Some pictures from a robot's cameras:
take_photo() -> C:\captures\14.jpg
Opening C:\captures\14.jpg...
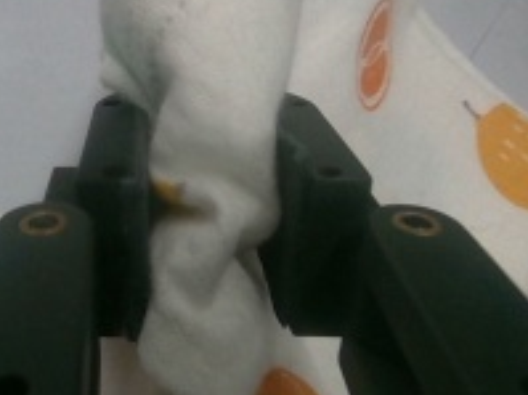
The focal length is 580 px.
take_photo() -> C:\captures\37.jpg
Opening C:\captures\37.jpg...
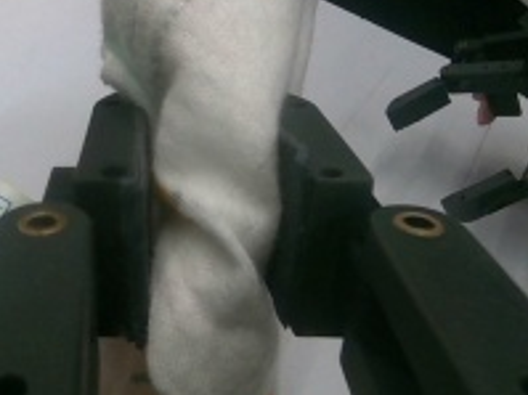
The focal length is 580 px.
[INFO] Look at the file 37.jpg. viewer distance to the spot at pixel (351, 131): 453 millimeters
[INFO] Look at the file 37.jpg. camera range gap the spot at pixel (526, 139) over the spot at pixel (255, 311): 422 millimeters
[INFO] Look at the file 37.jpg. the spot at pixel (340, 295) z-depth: 93 millimeters
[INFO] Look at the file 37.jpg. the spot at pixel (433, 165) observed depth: 455 millimeters
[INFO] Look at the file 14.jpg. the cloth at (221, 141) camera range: 91 millimeters
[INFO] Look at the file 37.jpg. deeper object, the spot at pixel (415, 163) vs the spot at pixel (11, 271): the spot at pixel (415, 163)
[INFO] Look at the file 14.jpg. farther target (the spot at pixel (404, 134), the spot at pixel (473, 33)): the spot at pixel (473, 33)
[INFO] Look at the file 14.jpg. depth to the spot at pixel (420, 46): 171 millimeters
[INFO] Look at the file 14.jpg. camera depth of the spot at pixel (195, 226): 91 millimeters
